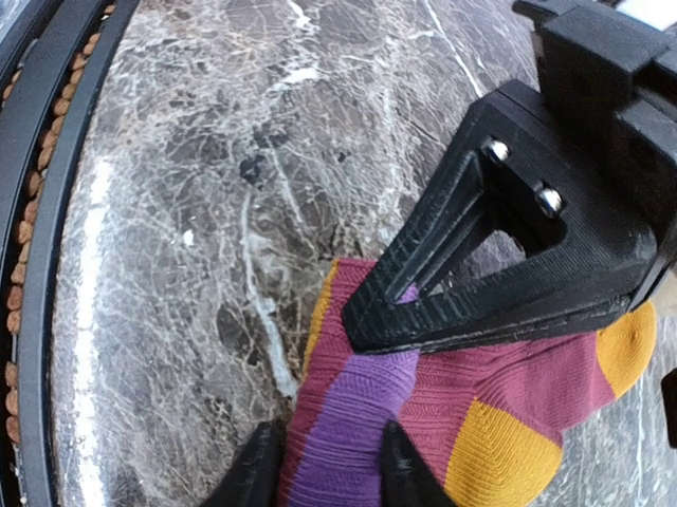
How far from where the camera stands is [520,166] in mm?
79

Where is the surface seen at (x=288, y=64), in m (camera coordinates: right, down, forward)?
(-0.018, -0.085, 0.147)

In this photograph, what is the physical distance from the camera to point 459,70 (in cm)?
20.3

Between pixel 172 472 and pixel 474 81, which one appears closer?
pixel 172 472

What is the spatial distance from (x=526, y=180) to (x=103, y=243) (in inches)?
4.66

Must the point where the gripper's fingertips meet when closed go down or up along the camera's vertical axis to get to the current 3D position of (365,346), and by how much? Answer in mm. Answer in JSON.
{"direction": "up", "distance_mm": 27}

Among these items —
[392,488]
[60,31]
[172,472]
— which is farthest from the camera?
[60,31]

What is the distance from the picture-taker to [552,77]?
6.9 centimetres

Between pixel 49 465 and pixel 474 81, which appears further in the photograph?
pixel 474 81

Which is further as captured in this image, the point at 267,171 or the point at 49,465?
the point at 267,171

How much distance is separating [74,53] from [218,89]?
0.225ft

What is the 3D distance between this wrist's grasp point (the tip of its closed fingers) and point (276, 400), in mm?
20

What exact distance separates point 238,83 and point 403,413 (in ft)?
0.449

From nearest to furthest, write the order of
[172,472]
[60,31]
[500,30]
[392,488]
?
[392,488], [172,472], [60,31], [500,30]

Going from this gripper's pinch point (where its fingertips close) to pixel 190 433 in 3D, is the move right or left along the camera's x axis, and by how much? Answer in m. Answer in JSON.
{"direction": "left", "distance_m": 0.039}

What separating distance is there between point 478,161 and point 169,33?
0.137 m

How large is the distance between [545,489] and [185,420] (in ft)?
0.545

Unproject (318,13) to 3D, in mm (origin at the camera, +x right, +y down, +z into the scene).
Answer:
(-5, -133, 169)

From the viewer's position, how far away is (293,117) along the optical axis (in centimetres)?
13.8

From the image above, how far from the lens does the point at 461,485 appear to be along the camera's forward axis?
3.96 inches

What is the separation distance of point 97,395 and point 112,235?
0.158ft

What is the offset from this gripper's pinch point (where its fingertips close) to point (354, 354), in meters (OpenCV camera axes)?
(0.007, -0.025, 0.001)

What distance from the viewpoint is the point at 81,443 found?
7.6 cm

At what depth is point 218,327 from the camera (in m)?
0.102

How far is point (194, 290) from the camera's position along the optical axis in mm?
103

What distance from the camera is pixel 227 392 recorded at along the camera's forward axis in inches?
3.84

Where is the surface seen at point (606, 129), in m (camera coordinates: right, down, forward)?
(0.061, -0.027, 0.060)
